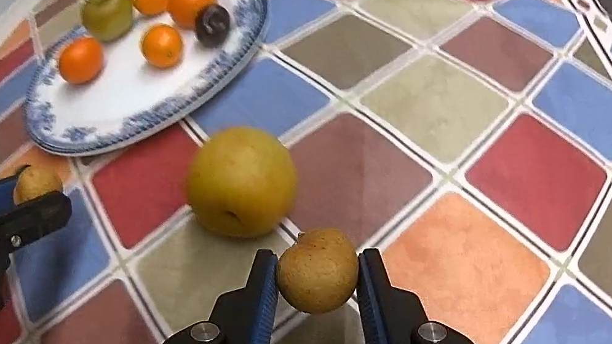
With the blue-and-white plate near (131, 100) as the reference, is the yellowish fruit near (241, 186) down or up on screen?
down
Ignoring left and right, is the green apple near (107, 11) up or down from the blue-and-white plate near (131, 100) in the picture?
up
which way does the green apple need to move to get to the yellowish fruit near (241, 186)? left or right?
right
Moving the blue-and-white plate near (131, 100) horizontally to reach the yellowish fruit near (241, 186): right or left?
right
